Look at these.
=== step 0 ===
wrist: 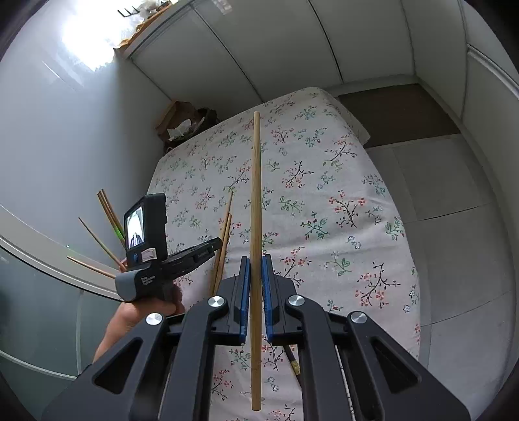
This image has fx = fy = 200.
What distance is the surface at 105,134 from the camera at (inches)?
Approx. 20.9 inches.

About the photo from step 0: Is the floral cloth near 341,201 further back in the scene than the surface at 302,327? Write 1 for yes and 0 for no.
1

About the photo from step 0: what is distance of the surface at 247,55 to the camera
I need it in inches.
Approx. 25.0 inches.

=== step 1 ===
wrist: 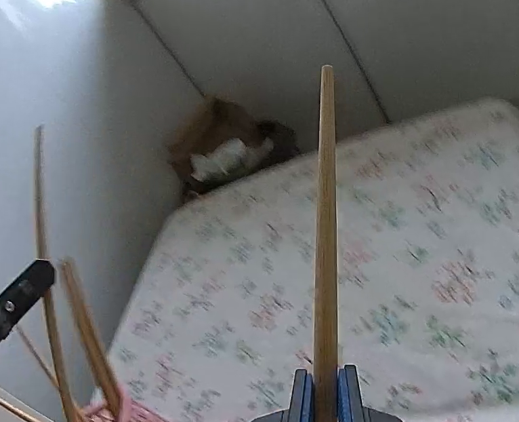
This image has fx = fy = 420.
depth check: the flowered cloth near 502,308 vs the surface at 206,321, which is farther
The surface at 206,321.

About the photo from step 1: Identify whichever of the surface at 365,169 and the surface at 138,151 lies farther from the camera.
The surface at 138,151.

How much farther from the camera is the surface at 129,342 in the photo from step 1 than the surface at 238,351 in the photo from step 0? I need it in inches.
11.8 inches.

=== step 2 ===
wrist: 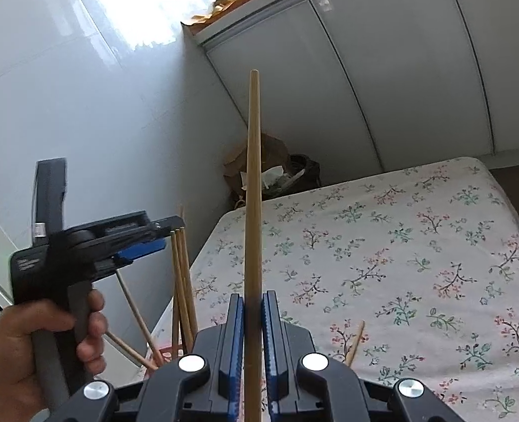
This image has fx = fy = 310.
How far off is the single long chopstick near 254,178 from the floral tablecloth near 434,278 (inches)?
Approx. 12.0 inches.

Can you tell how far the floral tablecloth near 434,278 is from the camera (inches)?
Approx. 12.9 inches.

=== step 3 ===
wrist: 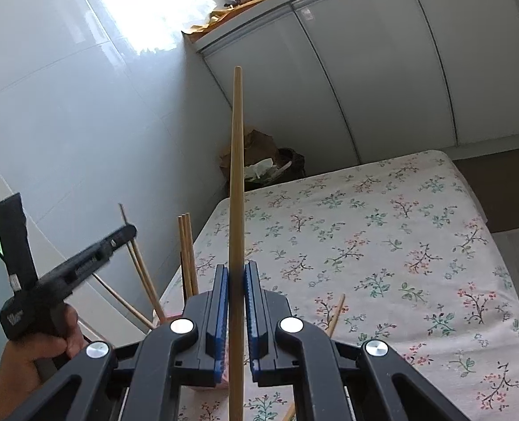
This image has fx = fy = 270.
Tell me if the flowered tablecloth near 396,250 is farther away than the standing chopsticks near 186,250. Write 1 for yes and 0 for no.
1

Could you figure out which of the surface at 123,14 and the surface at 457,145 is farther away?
The surface at 457,145.

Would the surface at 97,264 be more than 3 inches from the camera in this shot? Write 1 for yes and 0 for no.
1

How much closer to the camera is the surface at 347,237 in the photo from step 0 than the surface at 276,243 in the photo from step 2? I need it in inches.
12.1 inches.

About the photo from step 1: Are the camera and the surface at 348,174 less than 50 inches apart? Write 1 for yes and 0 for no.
1

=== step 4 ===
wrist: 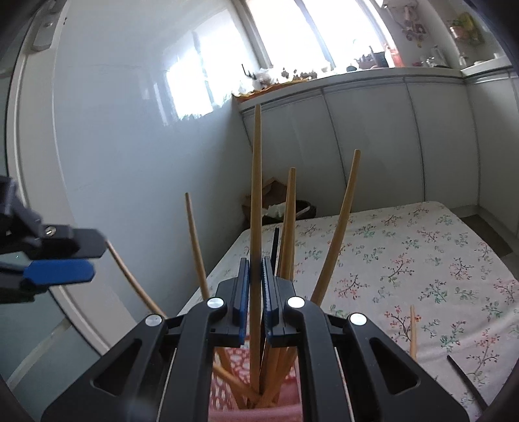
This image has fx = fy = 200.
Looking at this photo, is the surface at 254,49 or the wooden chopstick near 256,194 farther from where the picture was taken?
The surface at 254,49.

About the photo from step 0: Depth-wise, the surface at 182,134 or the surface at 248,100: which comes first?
The surface at 182,134.

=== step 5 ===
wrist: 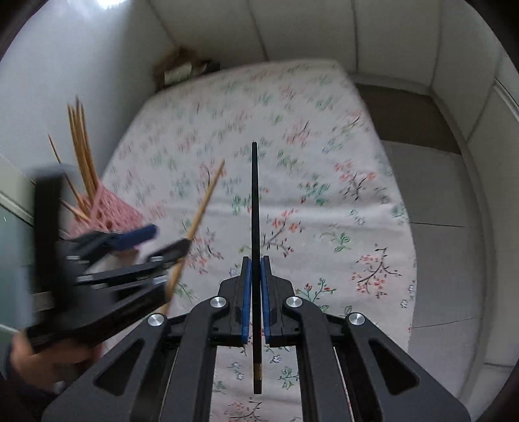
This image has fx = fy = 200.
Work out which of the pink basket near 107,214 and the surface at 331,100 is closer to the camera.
The pink basket near 107,214.

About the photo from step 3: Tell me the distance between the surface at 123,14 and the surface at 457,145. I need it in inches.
Approx. 47.5 inches.

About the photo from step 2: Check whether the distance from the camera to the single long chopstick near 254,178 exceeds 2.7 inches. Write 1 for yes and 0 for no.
1

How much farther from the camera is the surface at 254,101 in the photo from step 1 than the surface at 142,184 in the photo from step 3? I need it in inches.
15.0 inches.

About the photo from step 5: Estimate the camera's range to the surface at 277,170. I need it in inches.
Approx. 10.2 inches.

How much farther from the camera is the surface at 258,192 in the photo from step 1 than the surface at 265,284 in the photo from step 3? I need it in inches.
7.1 inches.

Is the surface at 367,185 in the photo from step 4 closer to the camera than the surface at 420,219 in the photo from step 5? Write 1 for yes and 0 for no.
0

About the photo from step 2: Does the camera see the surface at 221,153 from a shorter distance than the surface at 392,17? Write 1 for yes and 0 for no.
0

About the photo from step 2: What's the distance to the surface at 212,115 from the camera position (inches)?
Approx. 36.3 inches.

